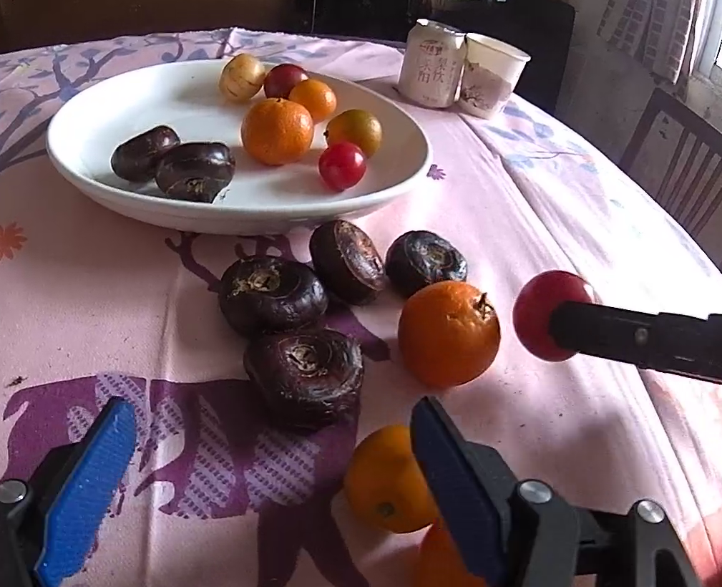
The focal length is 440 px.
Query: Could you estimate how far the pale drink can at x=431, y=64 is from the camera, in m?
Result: Looks like 0.408 m.
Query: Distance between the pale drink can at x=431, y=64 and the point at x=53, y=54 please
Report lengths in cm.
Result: About 46.2 cm.
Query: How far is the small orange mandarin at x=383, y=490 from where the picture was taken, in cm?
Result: It's roughly 11.9 cm from the lens.
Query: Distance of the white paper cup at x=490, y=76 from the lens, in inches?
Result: Close to 16.3 in.
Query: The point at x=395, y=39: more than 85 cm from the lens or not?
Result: Yes
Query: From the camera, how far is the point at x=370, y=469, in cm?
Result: 12.2 cm, roughly.
